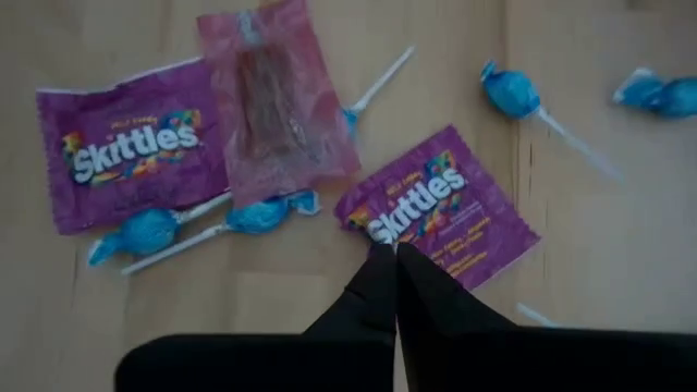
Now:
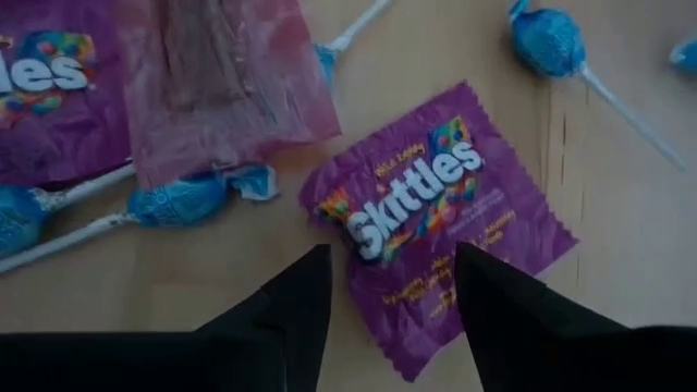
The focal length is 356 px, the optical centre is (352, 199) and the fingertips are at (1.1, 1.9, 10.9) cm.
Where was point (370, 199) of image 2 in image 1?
[384, 212]
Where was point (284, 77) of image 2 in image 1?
[323, 133]
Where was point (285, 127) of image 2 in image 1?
[325, 166]
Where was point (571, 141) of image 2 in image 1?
[536, 164]
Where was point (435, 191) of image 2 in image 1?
[430, 204]
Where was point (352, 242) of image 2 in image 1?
[371, 241]
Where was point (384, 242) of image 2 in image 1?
[394, 240]
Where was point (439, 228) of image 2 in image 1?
[433, 230]
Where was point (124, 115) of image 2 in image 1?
[222, 162]
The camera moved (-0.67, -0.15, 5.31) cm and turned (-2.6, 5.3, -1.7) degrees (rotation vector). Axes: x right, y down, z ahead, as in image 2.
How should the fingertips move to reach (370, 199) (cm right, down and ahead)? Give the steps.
Same point in image 1: (384, 212)
Lens distortion: small, but the parallax is too slight for a reliable depth
Depth: about 11.2 cm
Right of the camera = (x - centre x) * depth / focal length = (370 - 352) * 11.2 / 356 = 0.6 cm
Down from the camera = (y - centre y) * depth / focal length = (199 - 199) * 11.2 / 356 = 0.0 cm
From the fingertips = (right, down, depth) - fingertips = (0.6, 0.0, 11.2) - (1.1, 1.9, 10.9) = (-0.5, -1.9, 0.3) cm
Is that point where the fingertips would close? maybe
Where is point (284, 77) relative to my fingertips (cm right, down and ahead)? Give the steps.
Same point in image 1: (323, 133)
Lens distortion: small
Corrected for the turn = (323, 133) rotated by (2.6, -5.3, 1.7) degrees = (291, 114)
Disparity in y = 114 - 77 = 37 px
Pixels from centre = 114 - 199 = -85 px
Depth = (focal length * move down - pixels from centre * move ahead) / disparity = (356 * (-0.15) - (-85) * 5.31) / 37 = (-53.4 - (-451.35)) / 37 = 397.95 / 37 = 10.8 cm
Right of the camera = (x - centre x) * depth / focal length = (284 - 352) * 10.8 / 356 = -2.1 cm
Down from the camera = (y - centre y) * depth / focal length = (77 - 199) * 10.8 / 356 = -3.7 cm
From the fingertips = (right, down, depth) - fingertips = (-2.1, -3.7, 10.8) - (1.1, 1.9, 10.9) = (-3.2, -5.6, -0.1) cm
Is that point where the fingertips would close? no
